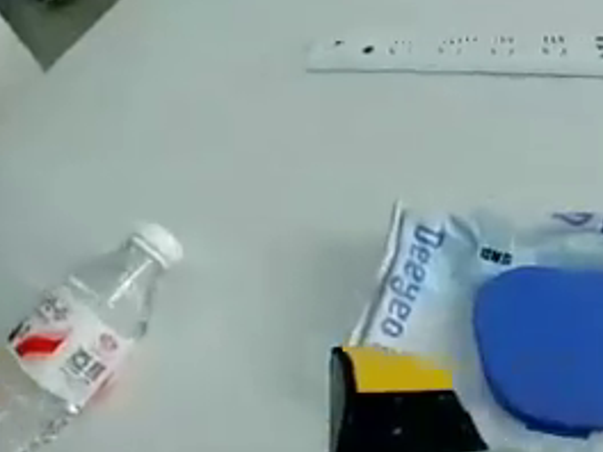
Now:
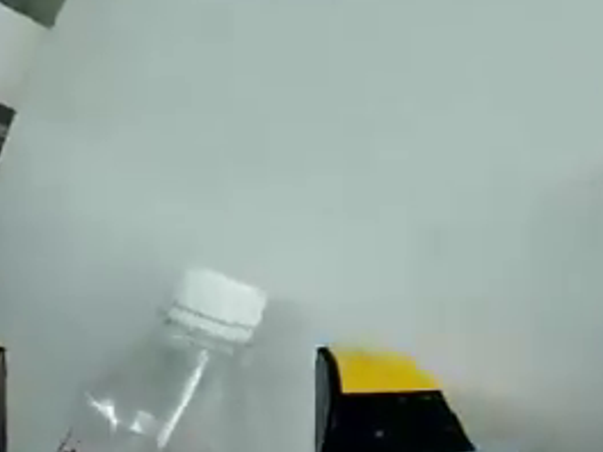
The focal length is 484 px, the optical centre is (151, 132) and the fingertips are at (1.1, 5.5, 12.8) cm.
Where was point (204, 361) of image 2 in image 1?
[143, 268]
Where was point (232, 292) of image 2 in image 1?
[166, 240]
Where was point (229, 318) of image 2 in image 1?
[162, 250]
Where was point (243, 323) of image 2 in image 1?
[167, 256]
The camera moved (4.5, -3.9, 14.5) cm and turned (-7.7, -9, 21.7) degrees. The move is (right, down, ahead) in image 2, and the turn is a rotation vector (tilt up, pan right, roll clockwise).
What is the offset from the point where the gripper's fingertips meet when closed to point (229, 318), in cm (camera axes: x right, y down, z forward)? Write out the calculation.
In image 1: (162, 250)
Lens distortion: large, but it has little effect on this depth
With the camera's turn undone = (162, 250) rotated by (7.7, 9, -21.7) degrees = (267, 159)
Parallax in y = 159 - 318 = -159 px
Pixels from centre = 159 - 132 = 27 px
Depth = (focal length * move down - pixels from centre * move ahead) / parallax = (484 * (-3.9) - 27 * 14.5) / (-159) = (-1887.6 - 391.5) / (-159) = -2279.1 / (-159) = 14.3 cm
Right of the camera: about 2.4 cm
Down from the camera: about 5.9 cm
Offset = (right, down, depth) - fingertips = (2.4, 5.9, 14.3) - (1.1, 5.5, 12.8) = (1.3, 0.4, 1.5) cm
Between the fingers? no
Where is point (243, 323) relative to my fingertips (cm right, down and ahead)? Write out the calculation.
In image 1: (167, 256)
Lens distortion: large, but it has little effect on this depth
With the camera's turn undone = (167, 256) rotated by (7.7, 9, -21.7) degrees = (274, 163)
Parallax in y = 163 - 323 = -160 px
Pixels from centre = 163 - 132 = 31 px
Depth = (focal length * move down - pixels from centre * move ahead) / parallax = (484 * (-3.9) - 31 * 14.5) / (-160) = (-1887.6 - 449.5) / (-160) = -2337.1 / (-160) = 14.6 cm
Right of the camera: about 3.0 cm
Down from the camera: about 6.2 cm
Offset = (right, down, depth) - fingertips = (3.0, 6.2, 14.6) - (1.1, 5.5, 12.8) = (1.9, 0.7, 1.8) cm
Between the fingers? no
